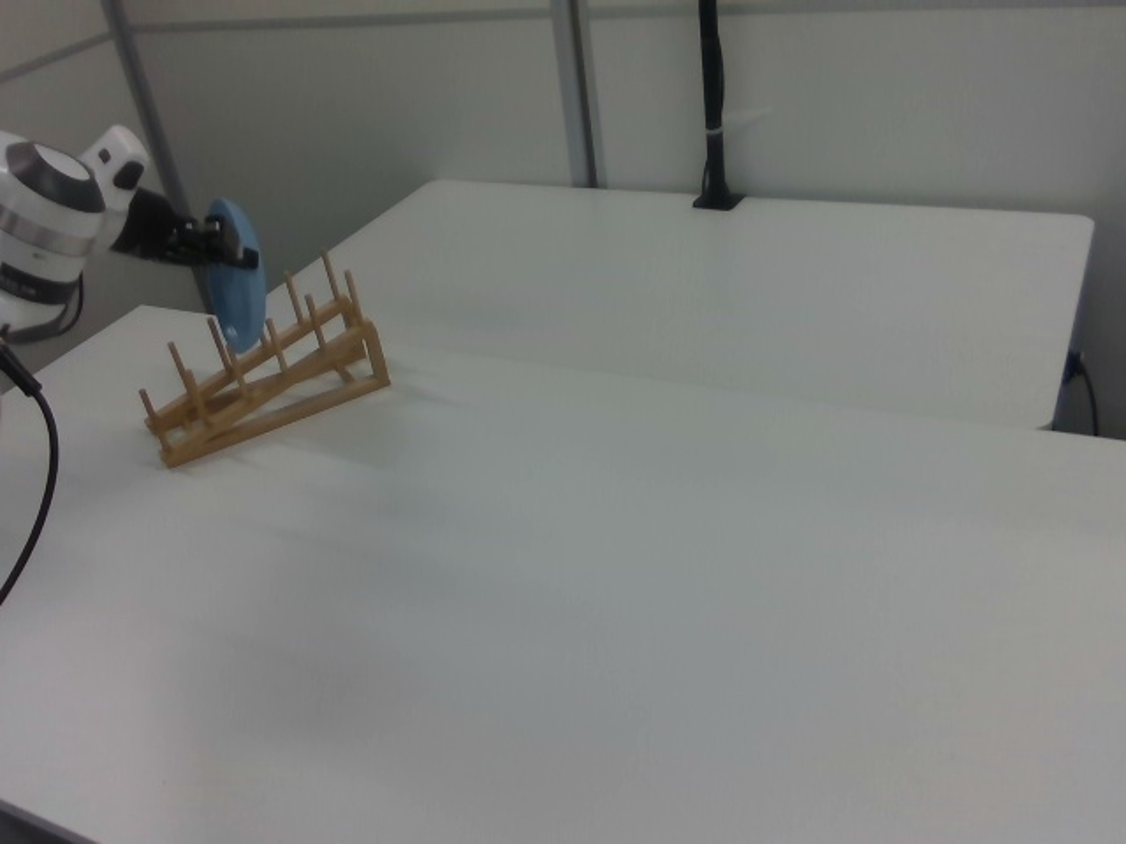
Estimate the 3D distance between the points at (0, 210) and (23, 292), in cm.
7.6
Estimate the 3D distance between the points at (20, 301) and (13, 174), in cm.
11.4
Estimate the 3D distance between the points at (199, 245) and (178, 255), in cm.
3.0
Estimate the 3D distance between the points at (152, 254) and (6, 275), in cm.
20.1
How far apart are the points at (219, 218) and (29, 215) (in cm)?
24.1
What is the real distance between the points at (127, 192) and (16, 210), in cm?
15.2
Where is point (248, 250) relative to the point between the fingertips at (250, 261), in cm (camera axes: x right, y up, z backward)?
0.4, 0.9, 2.1
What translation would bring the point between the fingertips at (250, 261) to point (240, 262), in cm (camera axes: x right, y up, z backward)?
-0.5, -0.6, 2.5
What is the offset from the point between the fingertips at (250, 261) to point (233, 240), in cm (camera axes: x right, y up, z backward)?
-0.3, 1.5, 5.9
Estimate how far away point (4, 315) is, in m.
0.952
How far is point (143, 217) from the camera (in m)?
1.130
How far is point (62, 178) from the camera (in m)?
0.973
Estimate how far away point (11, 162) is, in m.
0.976
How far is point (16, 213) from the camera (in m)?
0.960
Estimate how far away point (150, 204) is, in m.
1.139
